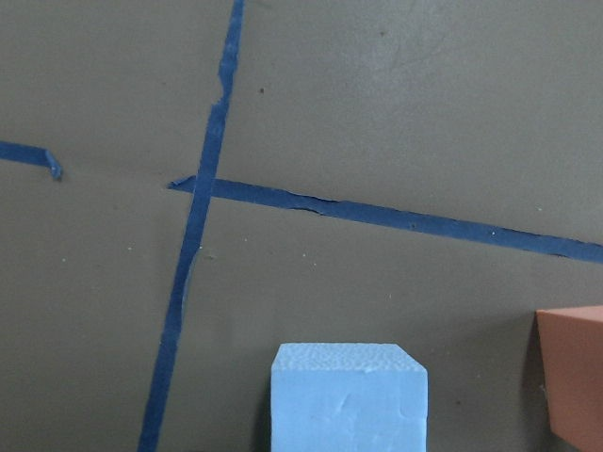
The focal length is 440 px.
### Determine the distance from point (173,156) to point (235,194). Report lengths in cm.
3.8 cm

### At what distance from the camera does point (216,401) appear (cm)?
21.6 cm

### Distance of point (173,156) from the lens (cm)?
22.9 cm

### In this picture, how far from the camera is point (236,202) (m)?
0.226 m

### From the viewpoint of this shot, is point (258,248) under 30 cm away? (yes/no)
yes

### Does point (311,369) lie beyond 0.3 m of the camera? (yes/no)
no

